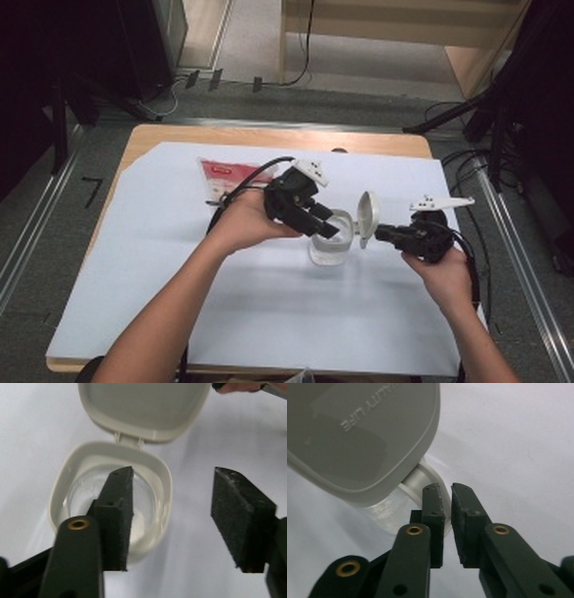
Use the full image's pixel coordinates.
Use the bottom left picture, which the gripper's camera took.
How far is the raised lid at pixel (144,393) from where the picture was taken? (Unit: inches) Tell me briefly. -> Around 5.6 inches.
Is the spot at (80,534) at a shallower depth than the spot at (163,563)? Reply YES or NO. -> YES
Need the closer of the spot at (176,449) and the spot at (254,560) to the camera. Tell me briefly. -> the spot at (254,560)
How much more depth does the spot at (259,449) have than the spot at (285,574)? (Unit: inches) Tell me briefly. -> It's 10.0 inches deeper.
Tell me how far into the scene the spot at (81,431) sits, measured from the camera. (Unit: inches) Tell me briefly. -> Looks like 11.3 inches.
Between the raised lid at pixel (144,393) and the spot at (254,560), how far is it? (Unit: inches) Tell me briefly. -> Roughly 4.3 inches in a straight line.
